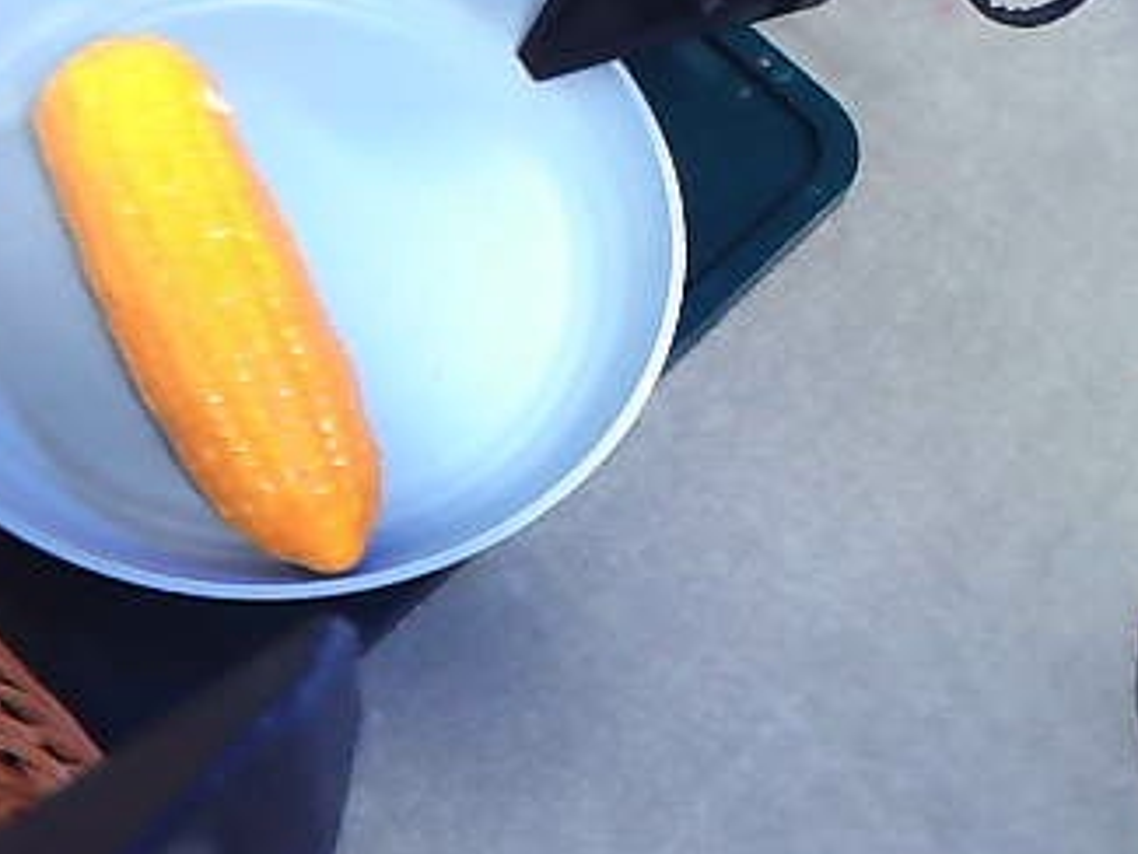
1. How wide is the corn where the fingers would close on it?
approximately 48 millimetres
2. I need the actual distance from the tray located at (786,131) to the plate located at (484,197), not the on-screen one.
approximately 97 millimetres
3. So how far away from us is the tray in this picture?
approximately 490 millimetres
